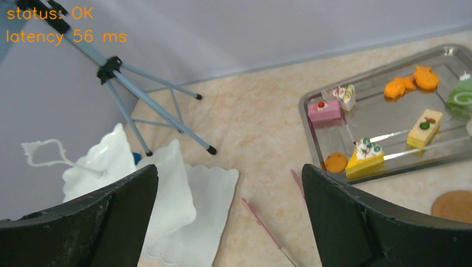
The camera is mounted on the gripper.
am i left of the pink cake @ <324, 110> yes
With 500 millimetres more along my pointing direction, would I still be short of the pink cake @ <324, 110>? no
